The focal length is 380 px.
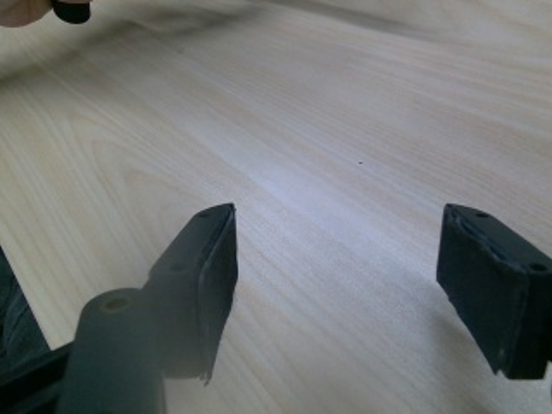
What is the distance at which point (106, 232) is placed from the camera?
187mm

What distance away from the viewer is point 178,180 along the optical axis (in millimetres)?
190

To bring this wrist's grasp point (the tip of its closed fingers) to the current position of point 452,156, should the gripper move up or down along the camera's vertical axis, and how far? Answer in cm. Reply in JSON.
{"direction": "up", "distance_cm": 2.9}

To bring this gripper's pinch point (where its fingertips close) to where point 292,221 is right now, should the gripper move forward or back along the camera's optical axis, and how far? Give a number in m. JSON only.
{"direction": "forward", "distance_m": 0.045}

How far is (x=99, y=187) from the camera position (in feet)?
0.677

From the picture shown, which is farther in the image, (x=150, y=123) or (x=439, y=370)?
(x=150, y=123)

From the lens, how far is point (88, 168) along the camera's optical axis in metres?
0.218

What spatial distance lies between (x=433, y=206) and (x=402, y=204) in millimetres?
12

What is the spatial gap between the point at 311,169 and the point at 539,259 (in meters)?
0.109

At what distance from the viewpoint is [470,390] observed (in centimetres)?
10.6

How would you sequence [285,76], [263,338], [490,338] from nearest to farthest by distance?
[490,338], [263,338], [285,76]

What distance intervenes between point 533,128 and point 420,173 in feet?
0.159

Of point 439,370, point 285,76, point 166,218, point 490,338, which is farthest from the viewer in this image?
point 285,76

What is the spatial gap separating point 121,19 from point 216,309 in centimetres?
29.9

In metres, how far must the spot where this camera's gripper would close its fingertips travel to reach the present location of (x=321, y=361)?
0.045

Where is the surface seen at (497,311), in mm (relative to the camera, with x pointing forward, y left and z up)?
(72, -45, -21)

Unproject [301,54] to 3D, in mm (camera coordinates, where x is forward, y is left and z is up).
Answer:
(212, -15, 87)

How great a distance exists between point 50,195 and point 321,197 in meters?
0.155

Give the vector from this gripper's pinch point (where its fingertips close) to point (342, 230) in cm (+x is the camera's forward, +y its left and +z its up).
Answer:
(3.6, -0.9, -0.1)

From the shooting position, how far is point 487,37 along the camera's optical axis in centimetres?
17.4

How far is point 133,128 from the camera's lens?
0.734 ft

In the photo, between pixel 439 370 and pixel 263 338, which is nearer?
pixel 439 370

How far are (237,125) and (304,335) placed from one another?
0.115 meters

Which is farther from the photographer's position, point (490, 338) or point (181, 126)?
point (181, 126)

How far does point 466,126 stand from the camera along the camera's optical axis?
152 millimetres

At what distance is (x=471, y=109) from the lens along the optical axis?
156mm

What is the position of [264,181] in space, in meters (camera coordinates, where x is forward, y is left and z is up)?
(0.172, 0.005, 0.011)
